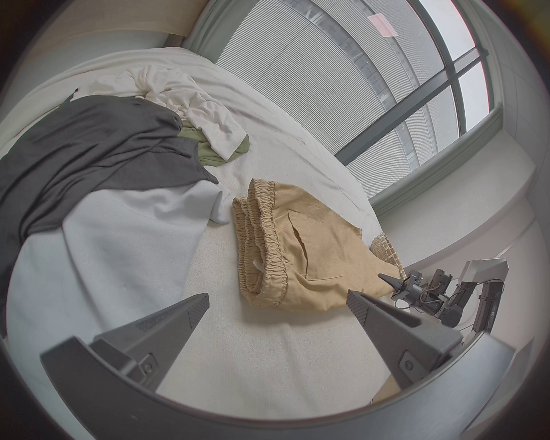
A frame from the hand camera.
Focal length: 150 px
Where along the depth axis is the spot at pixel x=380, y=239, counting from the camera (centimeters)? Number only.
50.1

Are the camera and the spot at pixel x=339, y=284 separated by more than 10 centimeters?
yep

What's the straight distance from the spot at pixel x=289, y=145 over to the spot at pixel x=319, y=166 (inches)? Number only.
7.2

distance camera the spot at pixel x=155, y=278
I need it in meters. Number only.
0.101

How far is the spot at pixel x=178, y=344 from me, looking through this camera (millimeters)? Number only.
52

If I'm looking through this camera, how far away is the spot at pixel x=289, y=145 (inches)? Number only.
19.4

